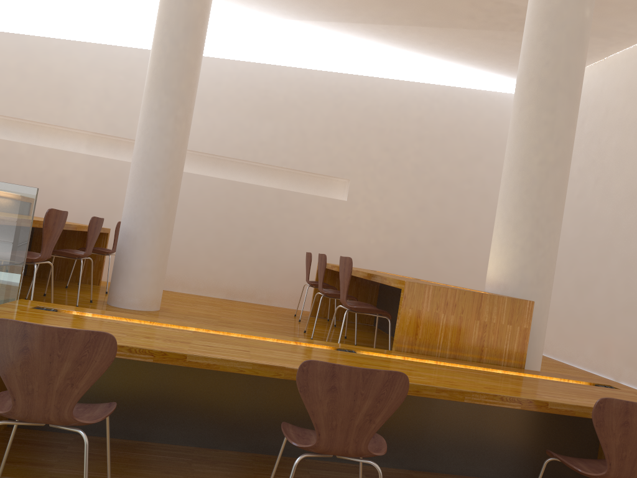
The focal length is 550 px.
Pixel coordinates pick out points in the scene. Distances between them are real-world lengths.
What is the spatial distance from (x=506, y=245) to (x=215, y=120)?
398 cm

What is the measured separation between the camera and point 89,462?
2.38 meters

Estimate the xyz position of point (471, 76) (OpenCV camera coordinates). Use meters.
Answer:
(1.95, -2.07, 7.03)

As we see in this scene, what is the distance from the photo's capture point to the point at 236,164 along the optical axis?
6683 mm

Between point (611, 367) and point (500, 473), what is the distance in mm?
2538

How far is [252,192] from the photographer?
6492 mm

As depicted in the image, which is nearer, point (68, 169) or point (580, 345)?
point (580, 345)

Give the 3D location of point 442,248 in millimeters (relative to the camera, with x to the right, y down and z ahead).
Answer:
(1538, 112, 6836)

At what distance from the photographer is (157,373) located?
2.73 meters

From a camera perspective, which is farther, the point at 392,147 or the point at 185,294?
the point at 392,147

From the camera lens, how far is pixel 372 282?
617 cm

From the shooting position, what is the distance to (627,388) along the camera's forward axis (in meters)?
2.95

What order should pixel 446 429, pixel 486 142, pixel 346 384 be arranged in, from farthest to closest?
pixel 486 142 → pixel 446 429 → pixel 346 384

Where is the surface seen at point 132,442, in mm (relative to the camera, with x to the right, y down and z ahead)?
(-901, 989, 2678)

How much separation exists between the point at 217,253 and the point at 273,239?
671 millimetres

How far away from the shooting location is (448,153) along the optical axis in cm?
686

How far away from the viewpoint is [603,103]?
5.68 meters

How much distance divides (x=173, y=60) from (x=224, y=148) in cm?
198

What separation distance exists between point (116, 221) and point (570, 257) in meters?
4.97

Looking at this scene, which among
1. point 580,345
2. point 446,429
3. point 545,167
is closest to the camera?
point 446,429

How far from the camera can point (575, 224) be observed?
5804mm

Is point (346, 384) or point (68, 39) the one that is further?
point (68, 39)

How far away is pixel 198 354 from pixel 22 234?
1246mm
